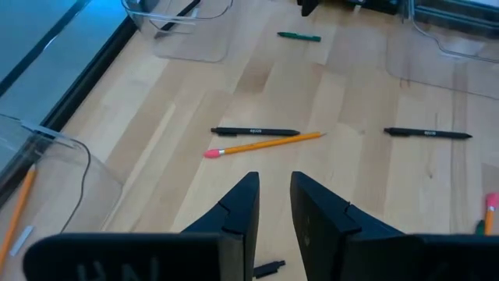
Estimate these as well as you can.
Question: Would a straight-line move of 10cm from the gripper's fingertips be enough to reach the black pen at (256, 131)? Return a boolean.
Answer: False

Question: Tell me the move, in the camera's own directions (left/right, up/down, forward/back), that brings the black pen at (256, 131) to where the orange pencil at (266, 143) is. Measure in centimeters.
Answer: 1.6cm right, 1.9cm down, 0.7cm back.

